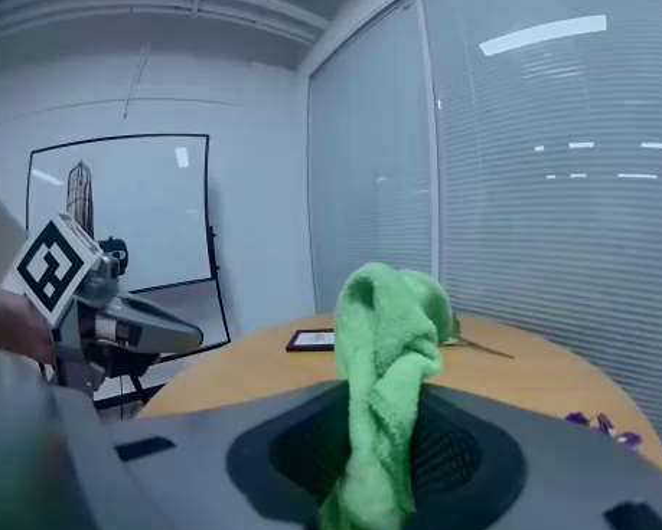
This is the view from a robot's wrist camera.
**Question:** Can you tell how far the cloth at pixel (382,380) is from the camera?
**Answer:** 8.2 centimetres.

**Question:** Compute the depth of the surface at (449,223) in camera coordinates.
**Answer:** 72.0 centimetres.

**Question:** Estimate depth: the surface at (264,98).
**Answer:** 151.9 centimetres.

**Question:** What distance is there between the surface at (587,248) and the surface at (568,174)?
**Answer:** 22.0 centimetres.

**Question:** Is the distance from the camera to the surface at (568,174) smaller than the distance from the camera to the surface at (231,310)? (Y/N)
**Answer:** Y.

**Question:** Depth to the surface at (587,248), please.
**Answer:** 33.4 centimetres.

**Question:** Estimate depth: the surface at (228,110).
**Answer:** 143.5 centimetres.

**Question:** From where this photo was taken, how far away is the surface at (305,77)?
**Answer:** 156.7 centimetres.

